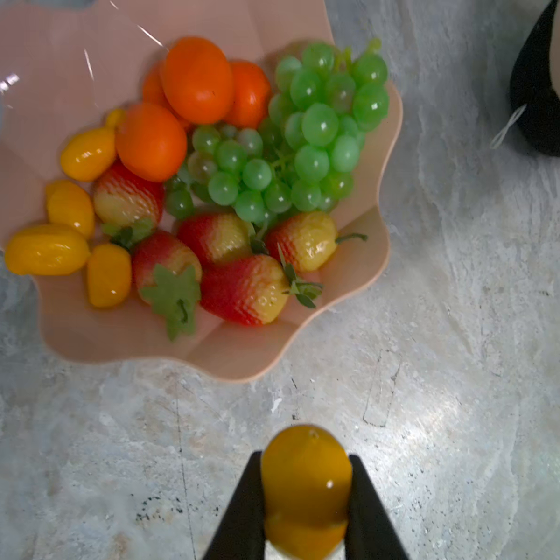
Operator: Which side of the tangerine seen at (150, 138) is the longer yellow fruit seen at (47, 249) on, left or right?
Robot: left
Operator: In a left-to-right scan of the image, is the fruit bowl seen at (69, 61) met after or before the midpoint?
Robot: before
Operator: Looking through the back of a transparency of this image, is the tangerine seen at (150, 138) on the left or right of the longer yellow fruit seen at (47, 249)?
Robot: left
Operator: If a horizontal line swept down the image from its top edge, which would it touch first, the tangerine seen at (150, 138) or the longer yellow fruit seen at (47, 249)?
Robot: the tangerine
